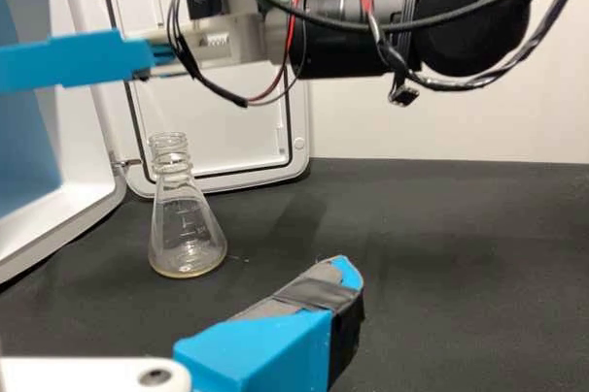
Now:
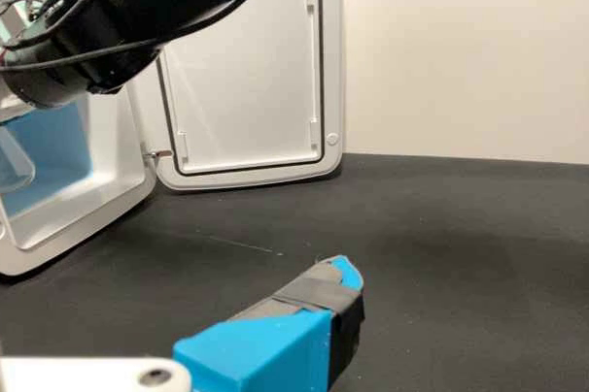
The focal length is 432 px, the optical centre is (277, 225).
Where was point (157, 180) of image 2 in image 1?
[127, 189]
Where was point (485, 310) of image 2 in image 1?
[443, 302]
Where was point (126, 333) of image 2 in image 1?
[101, 341]
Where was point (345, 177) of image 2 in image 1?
[313, 179]
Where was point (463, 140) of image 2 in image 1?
[424, 141]
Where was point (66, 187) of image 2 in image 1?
[35, 200]
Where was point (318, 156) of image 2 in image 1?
[286, 160]
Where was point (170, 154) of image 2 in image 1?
[139, 163]
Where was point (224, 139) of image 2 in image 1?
[193, 146]
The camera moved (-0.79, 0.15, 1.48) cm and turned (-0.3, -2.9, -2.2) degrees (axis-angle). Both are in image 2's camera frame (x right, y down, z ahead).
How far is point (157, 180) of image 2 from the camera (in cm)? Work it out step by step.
Same point in image 1: (127, 189)
Lens distortion: small
Corrected for the turn = (127, 189) rotated by (0.3, 2.9, 2.2) degrees = (153, 182)
Shift in x = 153 - 157 = -4 px, too small to triangulate
Depth by eye ~ 64.8 cm
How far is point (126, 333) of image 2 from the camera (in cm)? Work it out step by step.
Same point in image 1: (101, 341)
Lens distortion: small
Corrected for the turn = (101, 341) rotated by (0.3, 2.9, 2.2) degrees = (122, 330)
Shift in x = 122 - 126 = -4 px, too small to triangulate
Depth by eye ~ 33.4 cm
